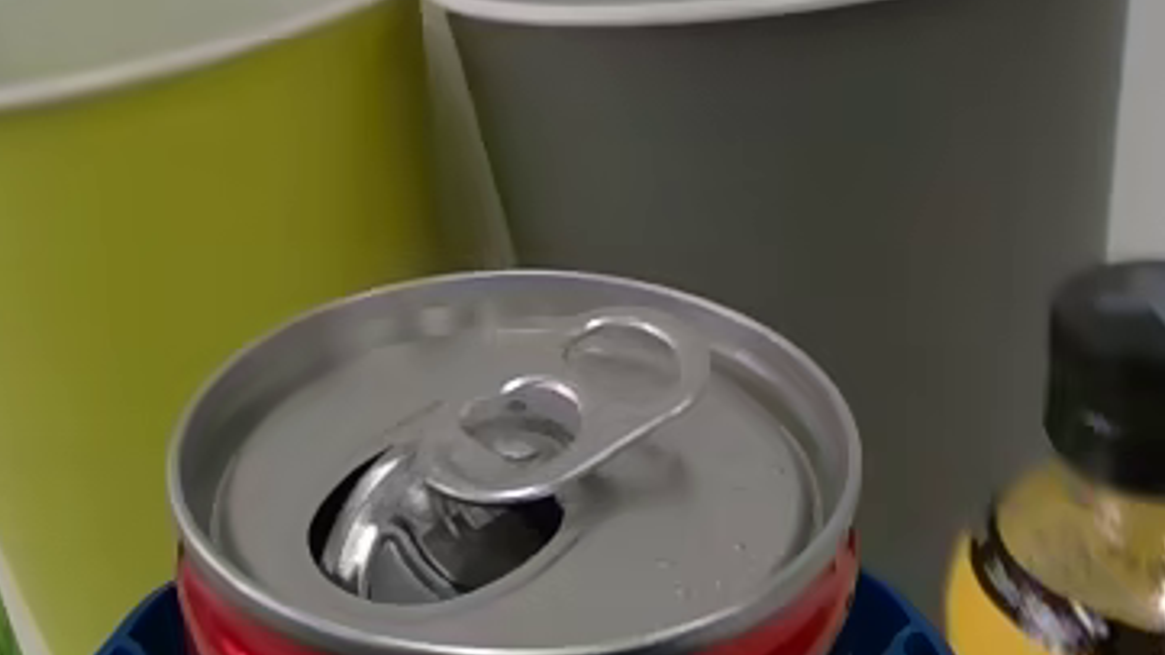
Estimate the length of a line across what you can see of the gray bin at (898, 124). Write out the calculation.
Physical span ~ 17.0 cm
Opposite edges: (495, 168), (1104, 241)
Span in the image = sqrt((1104 - 495)**2 + (241 - 168)**2) = 613 px
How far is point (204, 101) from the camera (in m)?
0.324
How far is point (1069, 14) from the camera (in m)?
0.298
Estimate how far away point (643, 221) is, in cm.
31.6
